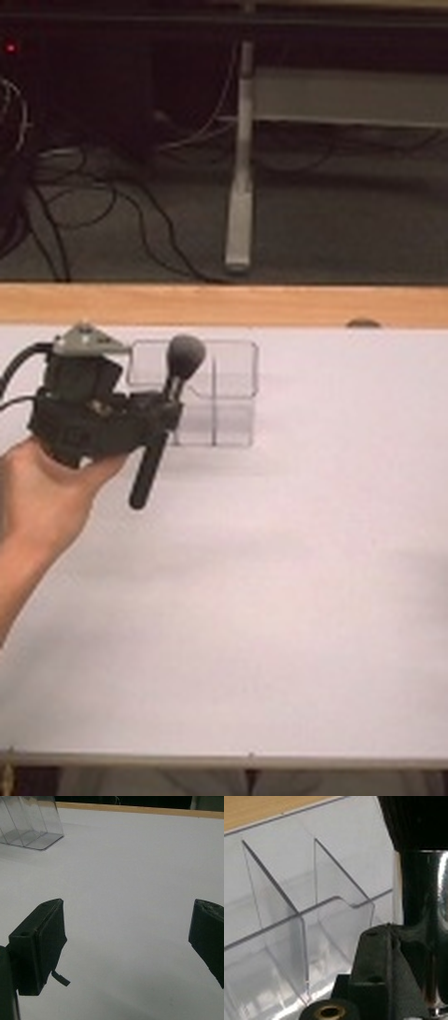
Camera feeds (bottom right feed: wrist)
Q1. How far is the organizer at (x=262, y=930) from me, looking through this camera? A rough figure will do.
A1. 6 inches.

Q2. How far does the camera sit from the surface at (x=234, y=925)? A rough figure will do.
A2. 9 inches.

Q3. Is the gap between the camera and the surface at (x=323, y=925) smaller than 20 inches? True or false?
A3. True.

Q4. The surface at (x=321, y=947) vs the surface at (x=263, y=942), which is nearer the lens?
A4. The surface at (x=263, y=942).

